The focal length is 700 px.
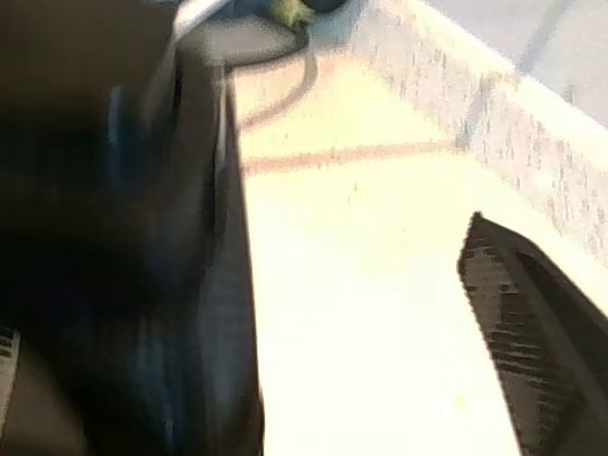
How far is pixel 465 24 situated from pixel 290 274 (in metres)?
0.185

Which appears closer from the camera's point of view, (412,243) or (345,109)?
(412,243)

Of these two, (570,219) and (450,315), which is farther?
(570,219)

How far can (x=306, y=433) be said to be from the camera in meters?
0.237

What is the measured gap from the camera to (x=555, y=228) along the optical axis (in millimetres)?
360

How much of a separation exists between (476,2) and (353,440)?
252 mm

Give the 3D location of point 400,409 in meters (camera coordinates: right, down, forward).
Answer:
(0.033, 0.065, 0.254)

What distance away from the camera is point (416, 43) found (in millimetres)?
408

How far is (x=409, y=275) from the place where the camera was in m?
0.311

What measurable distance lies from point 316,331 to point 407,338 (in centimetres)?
3.6

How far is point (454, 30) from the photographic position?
0.399 meters

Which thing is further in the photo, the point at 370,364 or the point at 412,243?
the point at 412,243

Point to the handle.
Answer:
[173,309]

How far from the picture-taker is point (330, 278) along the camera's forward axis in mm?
300

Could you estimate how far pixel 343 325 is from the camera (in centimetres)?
28.1

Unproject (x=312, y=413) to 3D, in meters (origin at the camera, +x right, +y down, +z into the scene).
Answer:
(0.002, 0.065, 0.244)

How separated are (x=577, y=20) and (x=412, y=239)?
0.127 meters

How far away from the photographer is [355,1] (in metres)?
0.432
